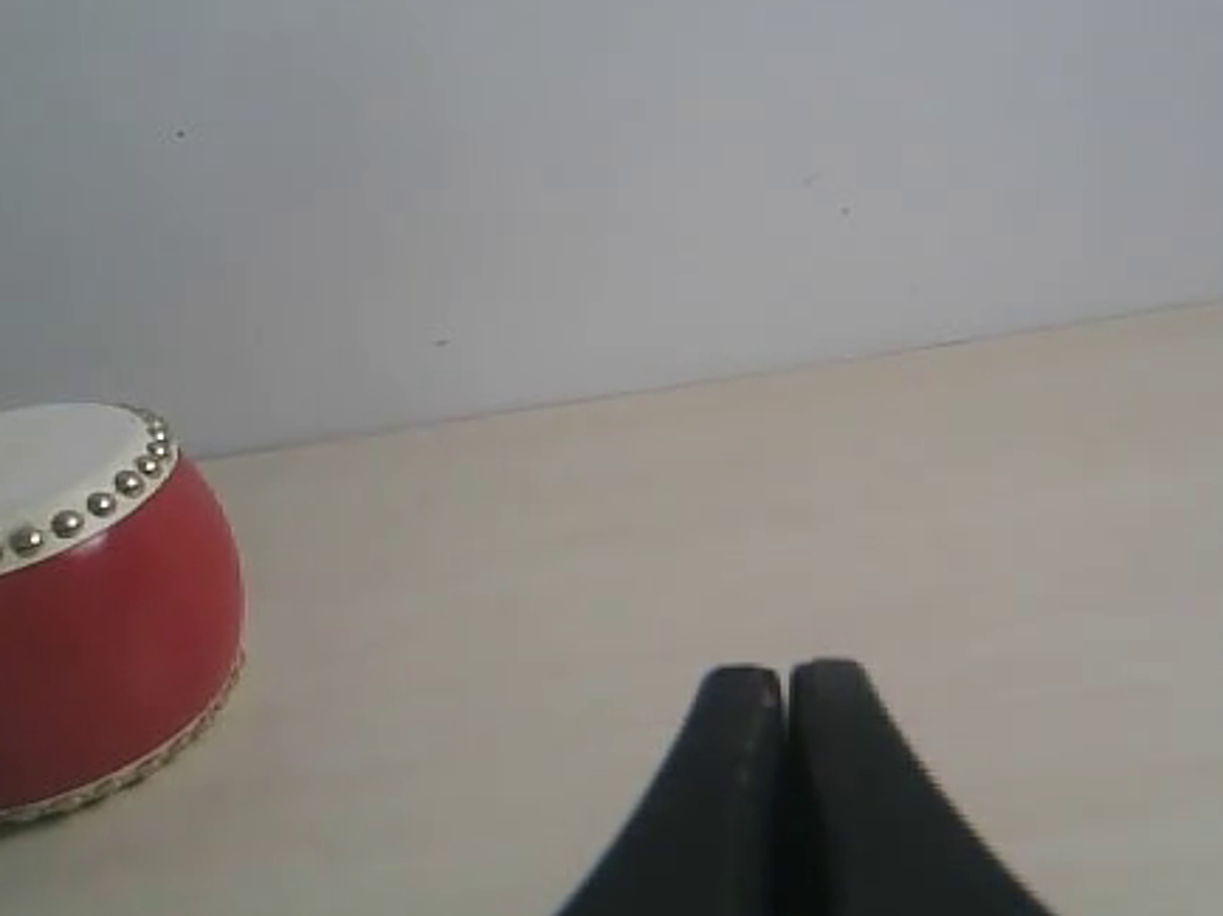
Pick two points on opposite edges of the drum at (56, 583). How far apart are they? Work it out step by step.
Physical size ~ 14.0 cm
Edge pixels: (56, 404), (56, 813)
Size in pixels = 813 - 404 = 409 px
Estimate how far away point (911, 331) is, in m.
0.705
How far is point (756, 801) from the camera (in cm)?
9.2
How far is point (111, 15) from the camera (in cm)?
58.7
